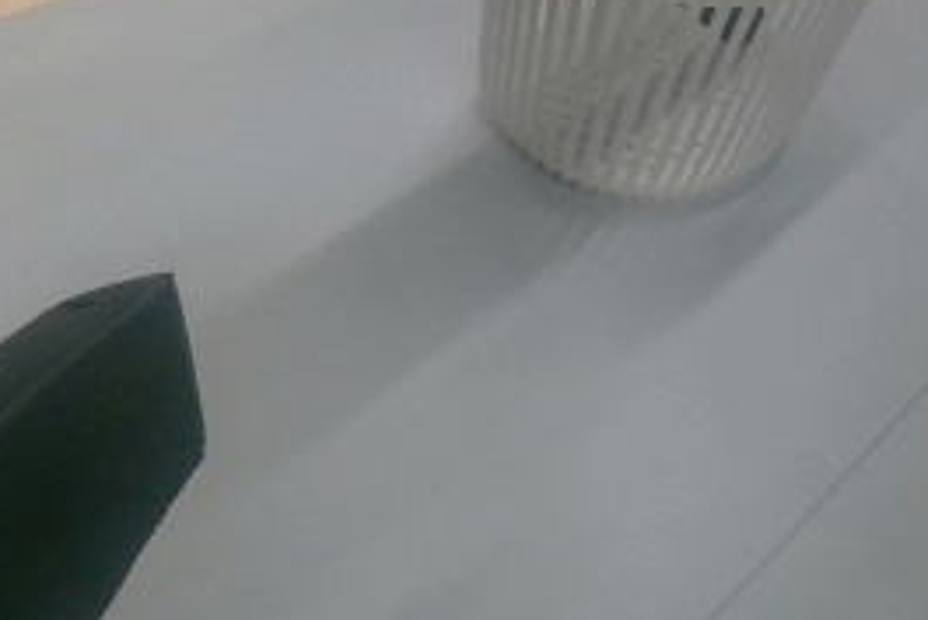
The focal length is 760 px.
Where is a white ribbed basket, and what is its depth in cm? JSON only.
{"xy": [660, 50], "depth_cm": 19.7}
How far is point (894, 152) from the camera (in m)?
0.29
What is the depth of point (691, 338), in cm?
23.6
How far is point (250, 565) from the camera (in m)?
0.18
